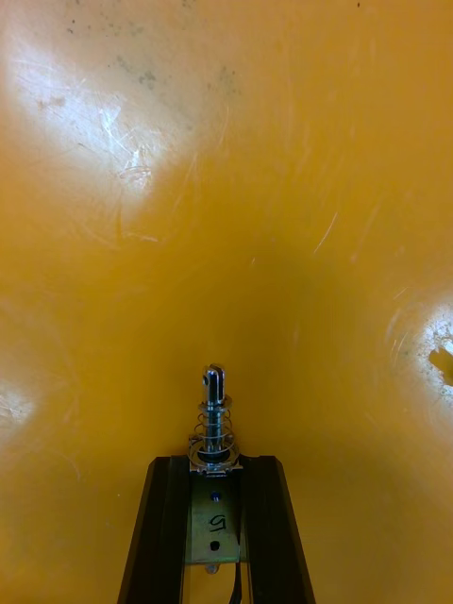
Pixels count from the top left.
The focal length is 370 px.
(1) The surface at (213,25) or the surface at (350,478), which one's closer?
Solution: Going with the surface at (213,25).
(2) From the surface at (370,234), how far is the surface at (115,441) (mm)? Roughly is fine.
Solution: They're about 90 mm apart.
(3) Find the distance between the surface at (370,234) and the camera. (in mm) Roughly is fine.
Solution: Roughly 97 mm from the viewpoint.
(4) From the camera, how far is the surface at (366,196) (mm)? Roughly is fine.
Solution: It's 95 mm away.
